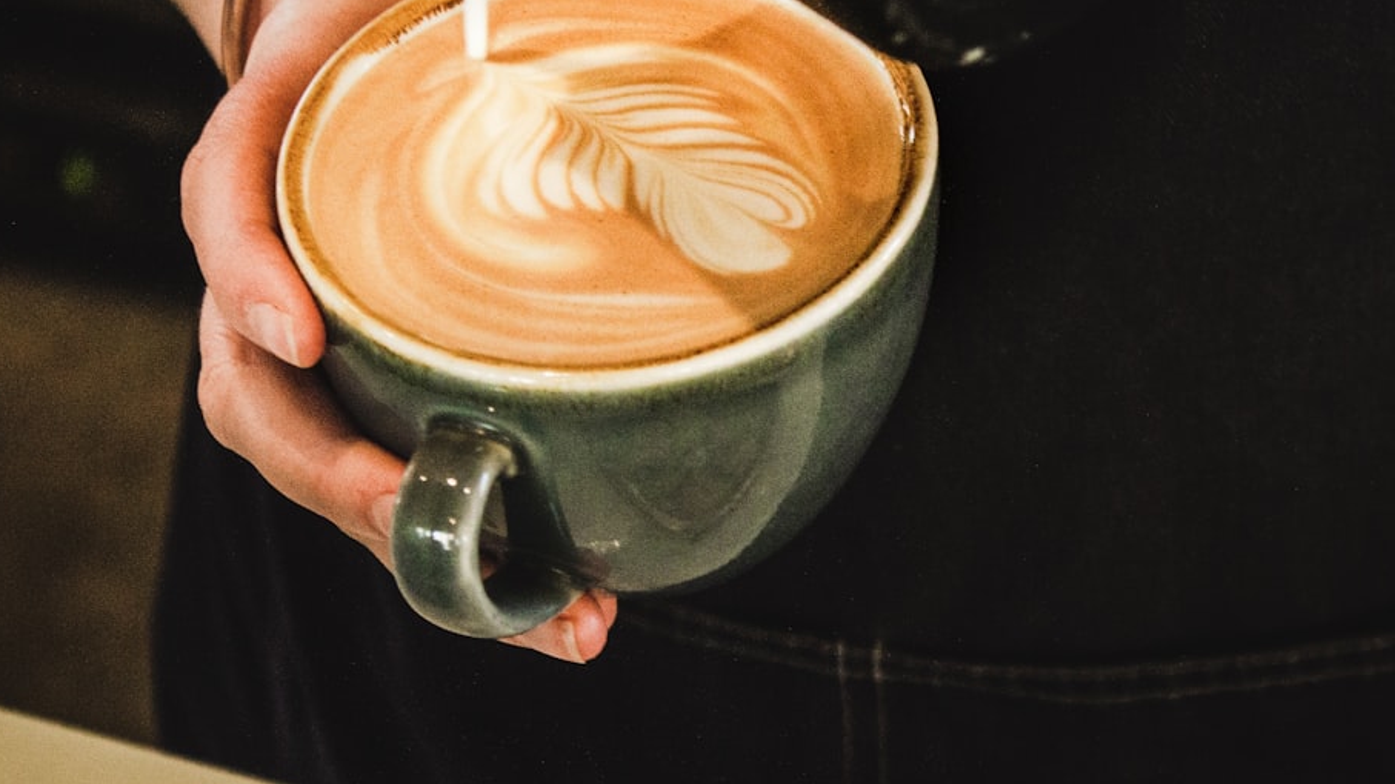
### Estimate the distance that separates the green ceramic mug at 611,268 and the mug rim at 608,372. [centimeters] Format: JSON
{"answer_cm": 3.6}

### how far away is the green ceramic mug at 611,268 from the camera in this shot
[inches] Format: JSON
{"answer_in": 13.5}

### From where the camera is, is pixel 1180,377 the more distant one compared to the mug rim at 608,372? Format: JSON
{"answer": true}

